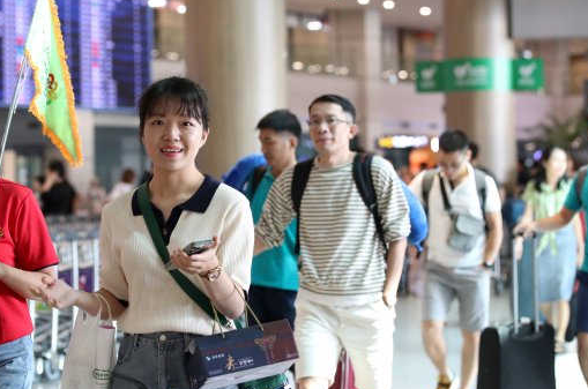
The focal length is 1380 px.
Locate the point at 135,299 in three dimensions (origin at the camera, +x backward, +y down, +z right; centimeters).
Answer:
(-377, 29, -44)

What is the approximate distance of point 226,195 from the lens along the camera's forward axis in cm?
380

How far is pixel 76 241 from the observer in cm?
1114

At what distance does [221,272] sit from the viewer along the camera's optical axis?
359 centimetres

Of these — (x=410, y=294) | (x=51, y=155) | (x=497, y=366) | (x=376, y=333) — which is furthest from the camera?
(x=51, y=155)

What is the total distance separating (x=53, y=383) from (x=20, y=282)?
692 centimetres

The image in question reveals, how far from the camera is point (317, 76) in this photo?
108ft

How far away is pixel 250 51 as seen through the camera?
11.2m

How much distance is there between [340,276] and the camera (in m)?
5.87

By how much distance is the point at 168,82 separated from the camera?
379 cm

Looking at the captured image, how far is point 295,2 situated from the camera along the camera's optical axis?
108 feet

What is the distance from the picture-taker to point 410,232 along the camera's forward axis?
6217mm

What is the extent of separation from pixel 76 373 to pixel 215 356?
45 centimetres

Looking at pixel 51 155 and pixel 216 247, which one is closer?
pixel 216 247

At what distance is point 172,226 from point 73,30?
15.8 metres

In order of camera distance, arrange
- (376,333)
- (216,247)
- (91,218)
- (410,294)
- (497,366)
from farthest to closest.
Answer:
(410,294)
(91,218)
(497,366)
(376,333)
(216,247)

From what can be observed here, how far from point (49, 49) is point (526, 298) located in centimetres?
861

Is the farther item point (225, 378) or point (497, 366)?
point (497, 366)

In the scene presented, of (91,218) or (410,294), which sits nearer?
(91,218)

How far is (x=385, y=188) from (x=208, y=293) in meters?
2.38

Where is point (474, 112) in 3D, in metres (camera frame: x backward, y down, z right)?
(-24.12, -1.42, 3.13)

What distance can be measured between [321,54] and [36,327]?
23439mm

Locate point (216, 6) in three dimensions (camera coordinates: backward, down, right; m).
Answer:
(-11.16, -1.52, -0.63)
